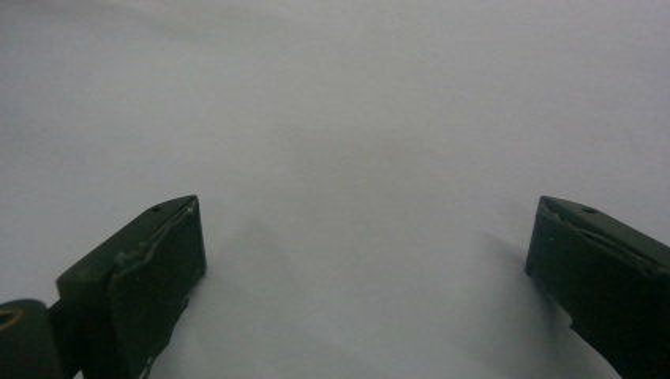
Prompt: How far from the camera would you say the point at (620,277) is, in centimetres? Leave out the unit.
Response: 6.0

Prompt: depth from camera for the point at (416,310)
Measure in centimetres. Leave out the unit.
Response: 9.4

Prompt: Kindly provide the distance between the point at (620,277) and the point at (465,322). Measure in centimetres. Leave out the unit.
Response: 4.1

Prompt: Which would the camera see as farther away: the point at (429,356) or the point at (97,26)?
Response: point at (97,26)

Prompt: Say which is nearer to the lens: the point at (465,322) or the point at (367,46).
Response: point at (465,322)

Prompt: I need to know if the point at (509,16) is closer than 11cm to the camera.
Response: no

